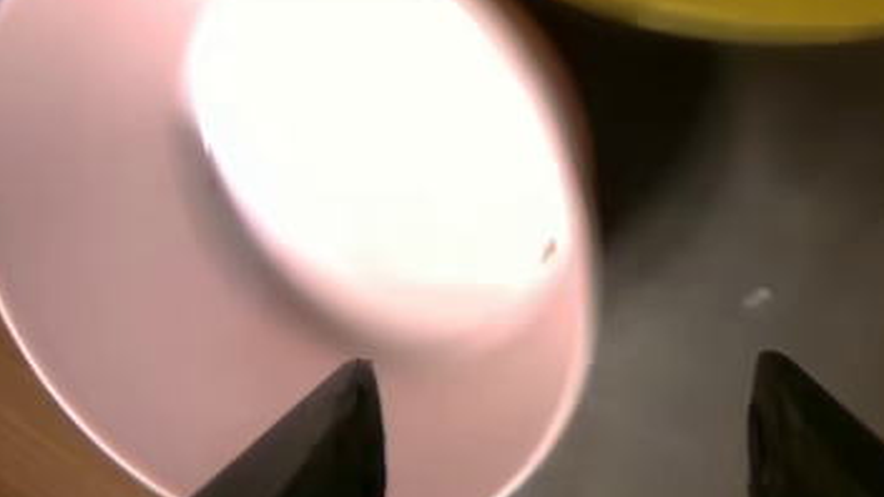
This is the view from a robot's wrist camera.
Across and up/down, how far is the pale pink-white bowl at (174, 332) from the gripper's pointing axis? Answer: Left 8.2 centimeters; down 4.2 centimeters.
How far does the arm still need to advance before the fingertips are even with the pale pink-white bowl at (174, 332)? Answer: 6.9 centimeters.
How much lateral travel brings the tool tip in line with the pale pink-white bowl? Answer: Left 8.2 centimeters.
